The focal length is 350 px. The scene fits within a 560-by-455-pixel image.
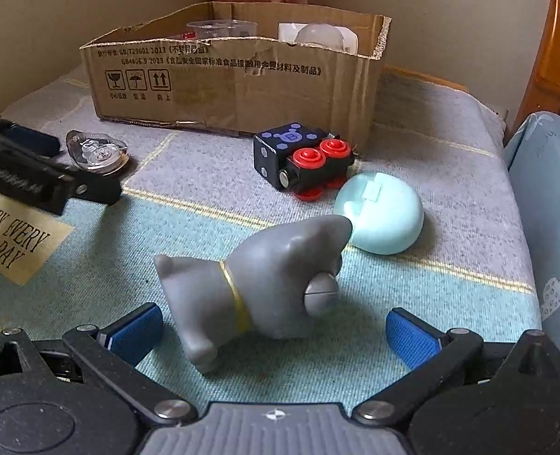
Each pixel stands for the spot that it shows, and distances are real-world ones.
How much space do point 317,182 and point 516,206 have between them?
0.16 metres

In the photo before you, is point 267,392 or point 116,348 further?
point 267,392

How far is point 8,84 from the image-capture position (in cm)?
36.6

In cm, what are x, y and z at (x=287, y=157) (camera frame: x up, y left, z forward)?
(4.2, -0.4, 20.6)

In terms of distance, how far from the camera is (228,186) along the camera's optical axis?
0.22 meters

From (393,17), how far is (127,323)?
1108 millimetres

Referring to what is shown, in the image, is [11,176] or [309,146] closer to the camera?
[11,176]

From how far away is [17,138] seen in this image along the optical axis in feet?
0.69

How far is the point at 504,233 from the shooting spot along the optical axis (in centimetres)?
20.1

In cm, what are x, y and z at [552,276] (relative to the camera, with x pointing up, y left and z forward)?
(-8.7, -49.1, 47.5)

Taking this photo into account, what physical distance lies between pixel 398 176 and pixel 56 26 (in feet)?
1.85

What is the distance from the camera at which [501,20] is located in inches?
29.13

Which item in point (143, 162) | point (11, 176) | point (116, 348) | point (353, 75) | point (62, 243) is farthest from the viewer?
point (143, 162)

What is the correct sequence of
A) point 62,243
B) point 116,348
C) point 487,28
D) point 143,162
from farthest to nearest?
point 487,28
point 143,162
point 62,243
point 116,348

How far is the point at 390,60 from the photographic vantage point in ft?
3.22

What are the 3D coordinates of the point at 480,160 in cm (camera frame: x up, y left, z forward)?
(5.9, -17.8, 26.5)

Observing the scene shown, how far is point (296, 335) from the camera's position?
0.424 ft

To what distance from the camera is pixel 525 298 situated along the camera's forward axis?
0.530 feet

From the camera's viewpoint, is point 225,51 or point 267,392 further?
point 225,51

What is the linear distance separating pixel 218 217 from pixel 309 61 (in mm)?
118

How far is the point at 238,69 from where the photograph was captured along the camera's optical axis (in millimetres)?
226

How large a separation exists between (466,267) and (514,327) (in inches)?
1.83

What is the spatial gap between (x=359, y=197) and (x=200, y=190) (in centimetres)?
10.1
